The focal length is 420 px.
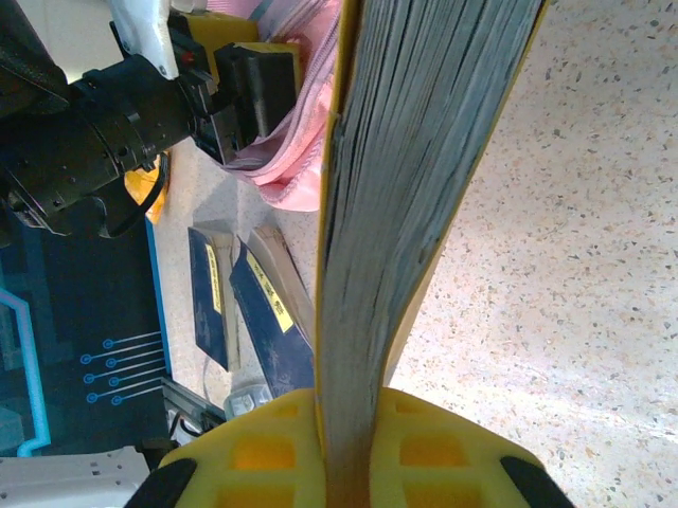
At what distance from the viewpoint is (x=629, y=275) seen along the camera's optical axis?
0.206m

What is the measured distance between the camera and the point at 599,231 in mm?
214

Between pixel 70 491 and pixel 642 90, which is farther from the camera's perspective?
pixel 70 491

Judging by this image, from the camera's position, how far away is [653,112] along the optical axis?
0.191 meters

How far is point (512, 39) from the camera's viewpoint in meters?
0.061

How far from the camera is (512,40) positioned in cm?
6.1

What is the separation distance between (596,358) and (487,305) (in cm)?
6.7

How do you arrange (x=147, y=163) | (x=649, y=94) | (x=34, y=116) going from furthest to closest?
(x=147, y=163) > (x=34, y=116) > (x=649, y=94)

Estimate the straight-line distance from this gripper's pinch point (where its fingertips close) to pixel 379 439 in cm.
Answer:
2.5

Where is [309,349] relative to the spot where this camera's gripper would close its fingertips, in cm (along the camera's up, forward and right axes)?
(-5.3, 30.2, -3.1)

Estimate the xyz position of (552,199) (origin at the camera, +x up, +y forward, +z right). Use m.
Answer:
(0.033, 0.230, 0.118)

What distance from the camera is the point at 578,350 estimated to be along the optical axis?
0.229 meters

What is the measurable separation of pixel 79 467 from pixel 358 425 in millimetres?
492

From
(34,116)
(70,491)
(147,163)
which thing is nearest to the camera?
(34,116)

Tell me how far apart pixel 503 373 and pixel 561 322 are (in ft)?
0.174

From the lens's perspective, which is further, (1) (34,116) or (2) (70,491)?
(2) (70,491)

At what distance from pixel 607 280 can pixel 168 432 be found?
2.791 feet

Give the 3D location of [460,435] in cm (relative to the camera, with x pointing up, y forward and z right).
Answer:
(-3.1, 7.1, 2.1)

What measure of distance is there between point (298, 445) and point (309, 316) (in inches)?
13.37

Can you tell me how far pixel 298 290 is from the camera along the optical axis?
1.363 ft

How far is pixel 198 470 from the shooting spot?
6.1cm

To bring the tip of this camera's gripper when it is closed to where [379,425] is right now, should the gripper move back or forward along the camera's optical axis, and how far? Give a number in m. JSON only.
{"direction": "back", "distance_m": 0.019}

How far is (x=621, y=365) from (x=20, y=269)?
836 millimetres

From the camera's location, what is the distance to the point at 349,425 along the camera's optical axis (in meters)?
0.074

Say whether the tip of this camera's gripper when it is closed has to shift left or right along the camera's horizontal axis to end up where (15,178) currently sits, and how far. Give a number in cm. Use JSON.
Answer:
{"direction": "left", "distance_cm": 16.8}

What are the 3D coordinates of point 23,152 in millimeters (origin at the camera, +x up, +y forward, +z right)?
(54, 211, -163)

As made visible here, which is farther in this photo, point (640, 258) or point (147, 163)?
point (147, 163)
